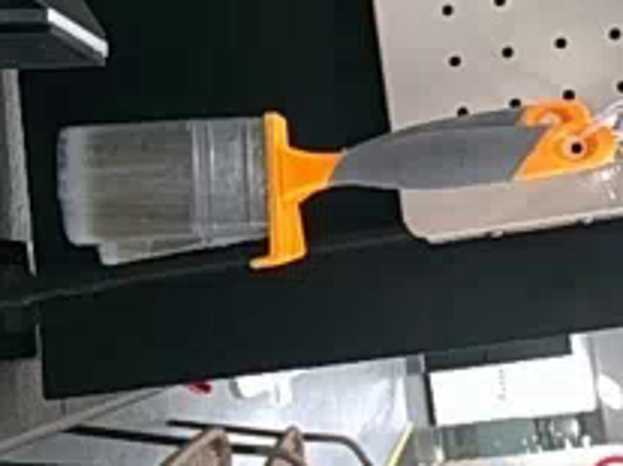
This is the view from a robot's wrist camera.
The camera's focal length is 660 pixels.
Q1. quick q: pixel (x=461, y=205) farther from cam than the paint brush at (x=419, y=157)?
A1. Yes.

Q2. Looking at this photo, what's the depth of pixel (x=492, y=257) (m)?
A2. Approx. 0.37 m.

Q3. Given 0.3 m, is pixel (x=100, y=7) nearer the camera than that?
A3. No.

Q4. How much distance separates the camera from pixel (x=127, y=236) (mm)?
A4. Approx. 275 mm.

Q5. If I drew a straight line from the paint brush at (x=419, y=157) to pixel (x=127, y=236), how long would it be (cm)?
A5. Approx. 12 cm.

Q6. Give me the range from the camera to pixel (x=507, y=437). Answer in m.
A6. Approx. 3.89 m.

